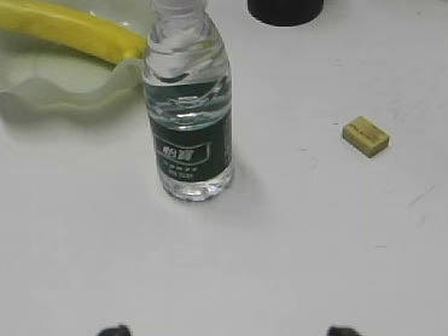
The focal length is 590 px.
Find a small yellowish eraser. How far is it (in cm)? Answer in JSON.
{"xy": [361, 132], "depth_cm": 47.2}
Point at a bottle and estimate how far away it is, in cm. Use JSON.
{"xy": [186, 74], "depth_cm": 36.1}
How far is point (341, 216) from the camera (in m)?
0.436
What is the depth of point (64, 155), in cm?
48.6
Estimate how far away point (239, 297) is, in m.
0.398
